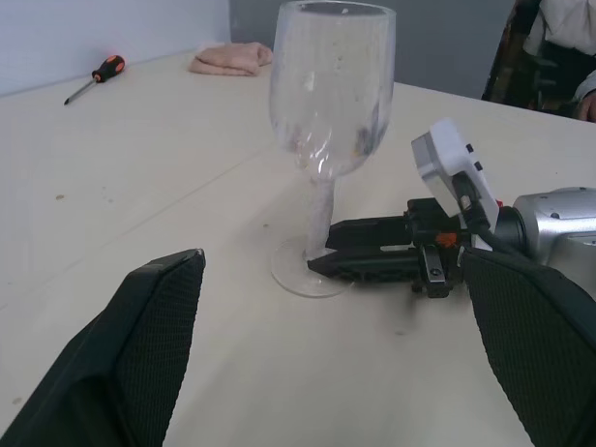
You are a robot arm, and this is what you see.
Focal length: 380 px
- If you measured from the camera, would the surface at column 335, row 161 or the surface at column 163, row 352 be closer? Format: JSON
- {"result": "surface at column 163, row 352"}
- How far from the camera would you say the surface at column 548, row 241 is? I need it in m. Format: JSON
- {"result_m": 0.220}
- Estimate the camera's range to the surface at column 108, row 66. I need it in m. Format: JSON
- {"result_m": 0.619}
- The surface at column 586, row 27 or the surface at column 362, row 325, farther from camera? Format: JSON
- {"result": "surface at column 586, row 27"}
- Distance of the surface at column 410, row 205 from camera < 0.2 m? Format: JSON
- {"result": false}
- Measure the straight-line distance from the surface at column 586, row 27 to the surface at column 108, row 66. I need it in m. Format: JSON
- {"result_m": 1.141}
